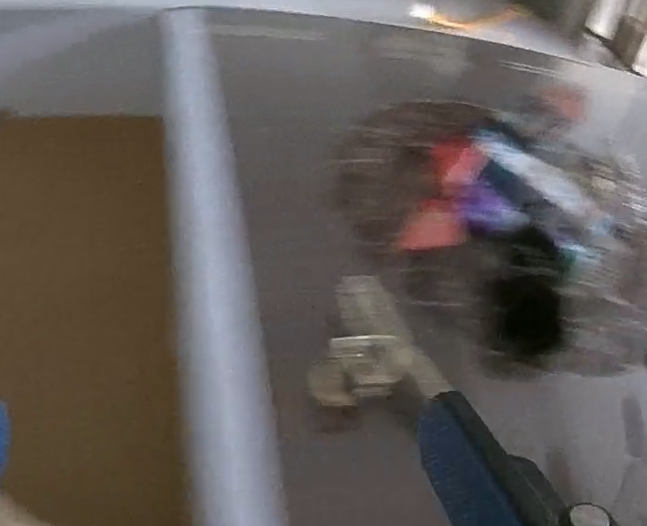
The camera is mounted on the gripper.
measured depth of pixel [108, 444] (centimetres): 26.0
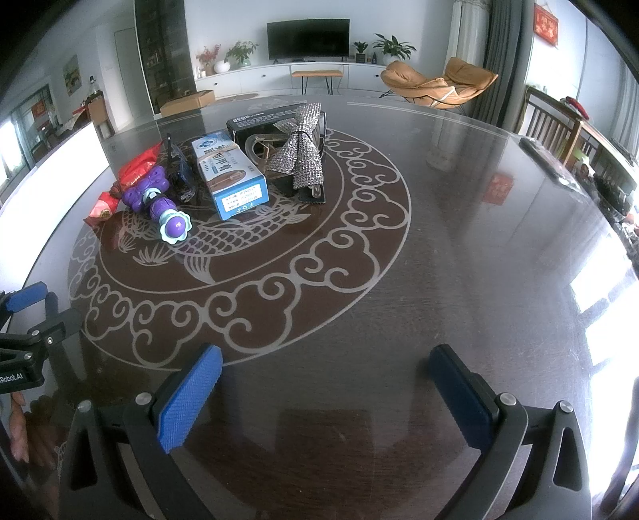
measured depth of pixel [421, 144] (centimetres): 26.7
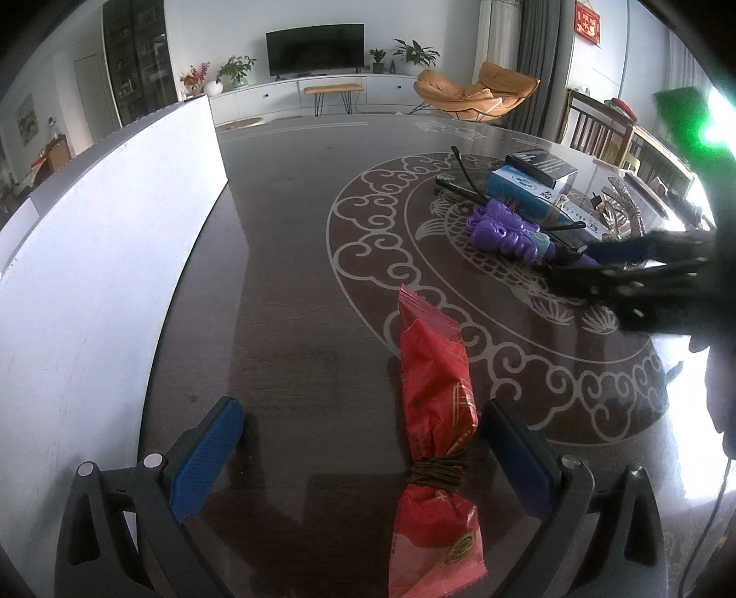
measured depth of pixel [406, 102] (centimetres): 205.3
